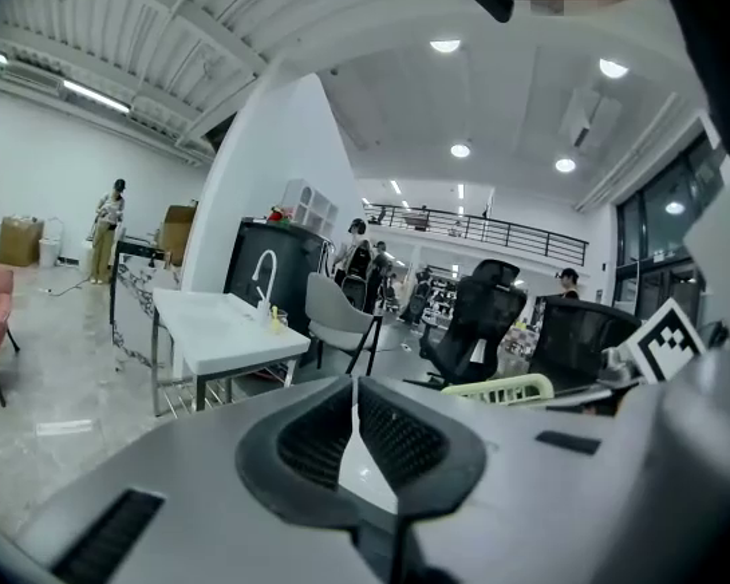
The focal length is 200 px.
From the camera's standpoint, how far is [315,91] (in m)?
2.184

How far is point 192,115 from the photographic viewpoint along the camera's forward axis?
1683 millimetres

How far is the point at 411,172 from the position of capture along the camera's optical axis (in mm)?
6140

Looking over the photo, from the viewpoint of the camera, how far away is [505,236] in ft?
17.438

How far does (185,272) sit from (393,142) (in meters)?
7.443

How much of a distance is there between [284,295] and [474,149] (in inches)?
284.66

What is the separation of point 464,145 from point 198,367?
6.506 metres

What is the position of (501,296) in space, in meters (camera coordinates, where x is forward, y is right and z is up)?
(1.170, 0.872, -0.040)

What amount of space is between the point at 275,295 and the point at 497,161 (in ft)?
24.002

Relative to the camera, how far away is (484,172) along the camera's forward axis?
526.3 centimetres

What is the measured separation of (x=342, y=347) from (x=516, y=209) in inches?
269.08

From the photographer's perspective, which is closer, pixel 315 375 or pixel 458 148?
pixel 315 375

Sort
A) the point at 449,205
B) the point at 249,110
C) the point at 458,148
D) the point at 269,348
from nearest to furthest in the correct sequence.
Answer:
the point at 269,348 → the point at 249,110 → the point at 458,148 → the point at 449,205

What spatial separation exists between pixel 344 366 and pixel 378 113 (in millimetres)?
6819

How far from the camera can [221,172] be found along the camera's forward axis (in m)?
1.011

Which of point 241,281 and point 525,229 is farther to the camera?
point 525,229

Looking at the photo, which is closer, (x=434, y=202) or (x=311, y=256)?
(x=311, y=256)

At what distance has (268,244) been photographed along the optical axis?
121.2cm

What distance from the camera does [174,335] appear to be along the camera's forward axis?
50.8 centimetres

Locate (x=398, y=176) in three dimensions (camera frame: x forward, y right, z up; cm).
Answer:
(633.3, 120.0, 399.5)

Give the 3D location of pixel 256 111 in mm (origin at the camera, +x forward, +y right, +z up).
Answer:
(1004, -758, 1275)

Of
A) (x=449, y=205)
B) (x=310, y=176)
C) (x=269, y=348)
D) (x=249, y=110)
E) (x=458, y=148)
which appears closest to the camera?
(x=269, y=348)

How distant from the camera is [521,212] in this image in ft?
16.657
